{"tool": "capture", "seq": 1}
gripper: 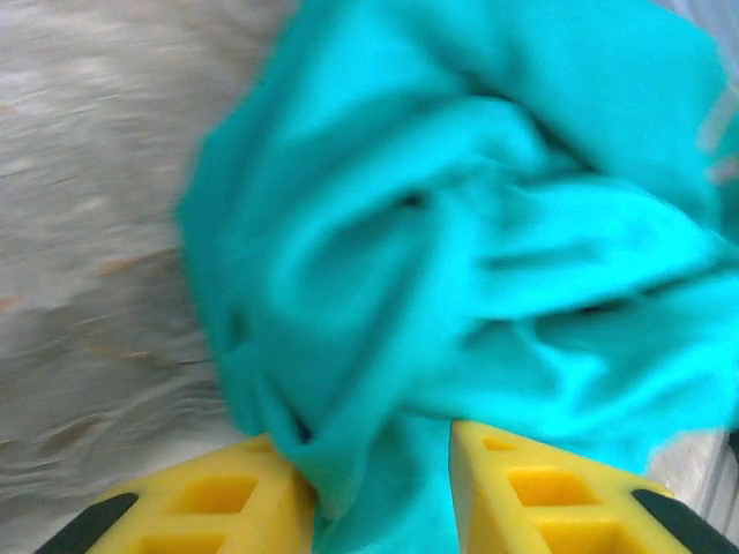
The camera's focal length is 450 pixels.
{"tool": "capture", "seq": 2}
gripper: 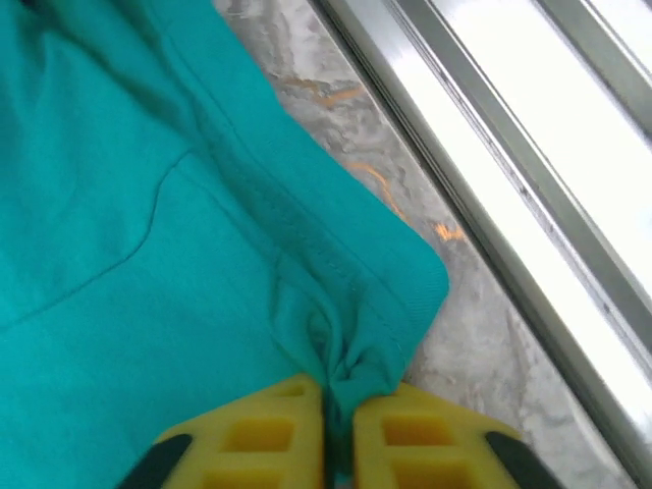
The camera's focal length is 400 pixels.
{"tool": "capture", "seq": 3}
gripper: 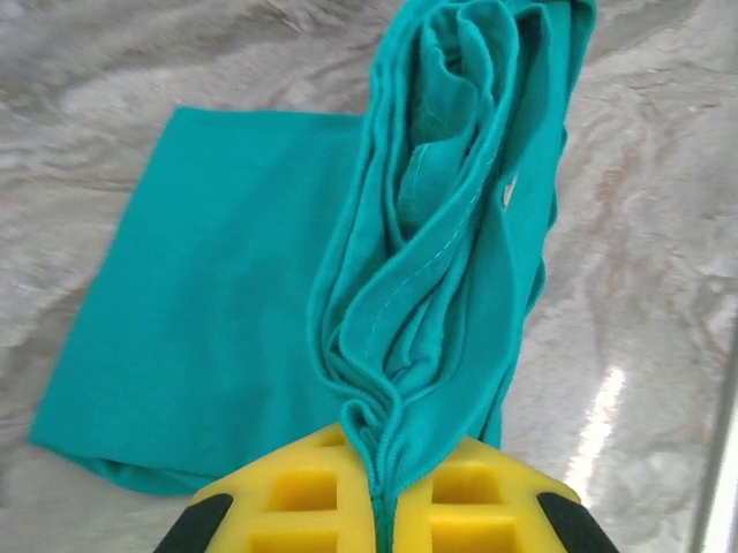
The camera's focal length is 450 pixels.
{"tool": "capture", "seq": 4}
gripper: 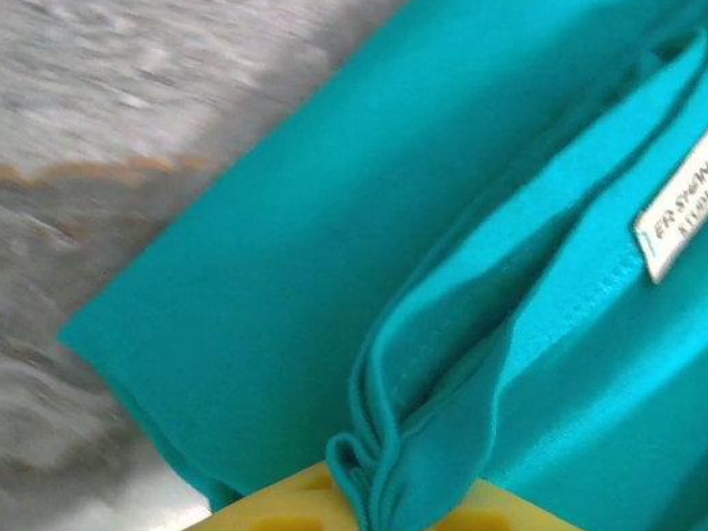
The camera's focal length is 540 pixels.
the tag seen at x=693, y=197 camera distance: 10.9 cm
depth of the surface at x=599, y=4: 12.4 cm
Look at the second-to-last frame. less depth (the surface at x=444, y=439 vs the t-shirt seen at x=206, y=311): the surface at x=444, y=439
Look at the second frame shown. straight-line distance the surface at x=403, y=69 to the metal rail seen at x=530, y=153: 3.8 cm
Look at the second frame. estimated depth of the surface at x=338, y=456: 7.6 cm
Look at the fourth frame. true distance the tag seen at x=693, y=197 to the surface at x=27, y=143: 12.8 cm
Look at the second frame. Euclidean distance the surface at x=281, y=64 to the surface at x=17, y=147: 7.5 cm
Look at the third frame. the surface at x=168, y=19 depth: 32.7 cm
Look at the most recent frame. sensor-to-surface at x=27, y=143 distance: 9.3 cm
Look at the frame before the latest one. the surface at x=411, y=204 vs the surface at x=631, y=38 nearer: the surface at x=411, y=204
